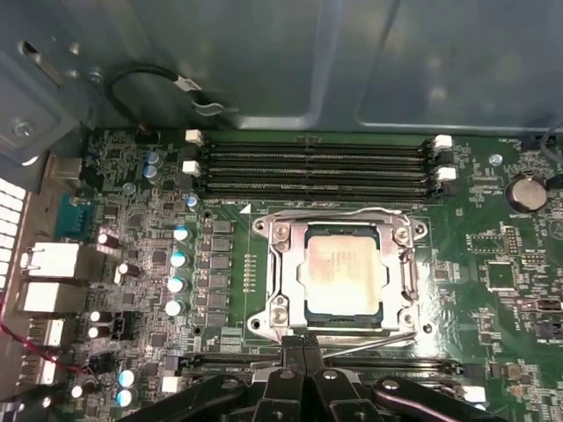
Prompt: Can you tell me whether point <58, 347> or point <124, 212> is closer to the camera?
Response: That's point <58, 347>.

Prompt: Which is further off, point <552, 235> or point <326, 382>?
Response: Point <552, 235> is further.

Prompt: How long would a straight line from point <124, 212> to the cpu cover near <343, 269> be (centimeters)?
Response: The distance is about 13.3 cm.

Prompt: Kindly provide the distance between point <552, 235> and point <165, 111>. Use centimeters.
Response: Estimated: 24.0 cm.

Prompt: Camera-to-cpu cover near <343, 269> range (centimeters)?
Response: 19.1 cm from the camera.

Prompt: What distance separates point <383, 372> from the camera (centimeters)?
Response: About 18.1 cm.

